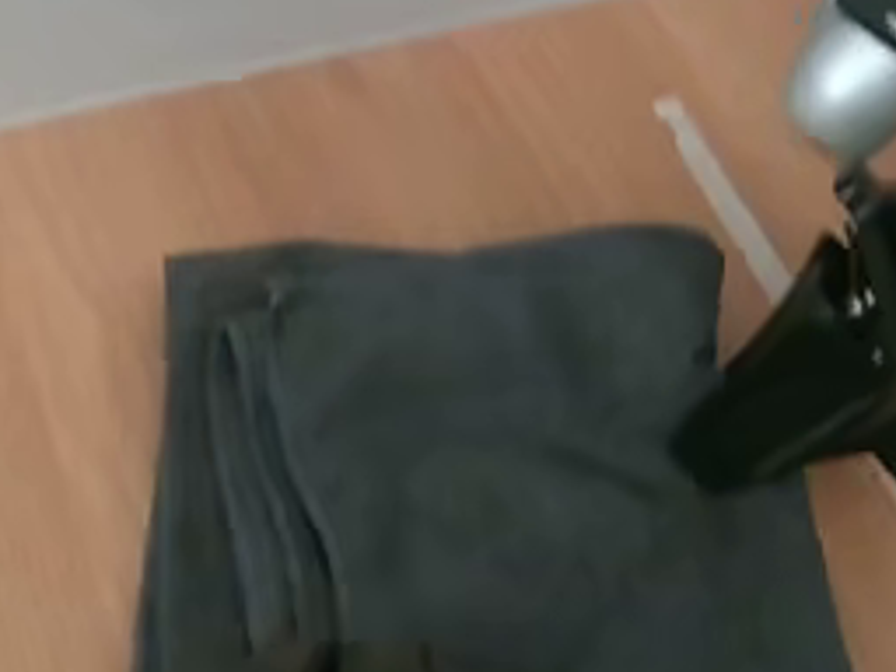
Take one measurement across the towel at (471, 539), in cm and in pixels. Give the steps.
Physical size ≈ 19.2 cm
Edge pixels: (148, 539), (813, 539)
Size in pixels = 813 - 148 = 665 px
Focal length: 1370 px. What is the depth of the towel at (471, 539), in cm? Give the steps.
Depth = focal length * physical size / size in pixels = 1370 * 19.2 / 665 = 39.6 cm
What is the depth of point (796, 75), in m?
0.32
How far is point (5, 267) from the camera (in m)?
0.43
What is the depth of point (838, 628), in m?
0.38
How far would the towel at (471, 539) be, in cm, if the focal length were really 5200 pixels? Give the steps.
Depth = focal length * physical size / size in pixels = 5200 * 19.2 / 665 = 150.1 cm
